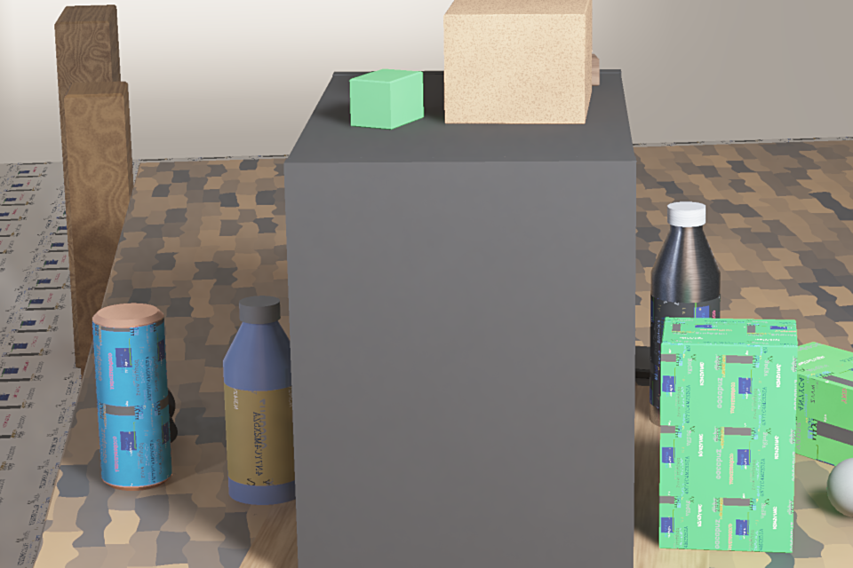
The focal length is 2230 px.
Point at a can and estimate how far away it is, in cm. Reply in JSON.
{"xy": [132, 396], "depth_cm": 165.0}
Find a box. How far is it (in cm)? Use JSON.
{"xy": [728, 434], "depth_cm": 151.5}
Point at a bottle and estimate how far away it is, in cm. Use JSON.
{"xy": [259, 406], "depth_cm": 161.9}
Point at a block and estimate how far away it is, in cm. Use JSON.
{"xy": [386, 98], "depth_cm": 151.5}
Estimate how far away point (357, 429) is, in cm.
146.6
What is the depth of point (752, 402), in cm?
150.6
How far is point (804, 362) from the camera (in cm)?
173.4
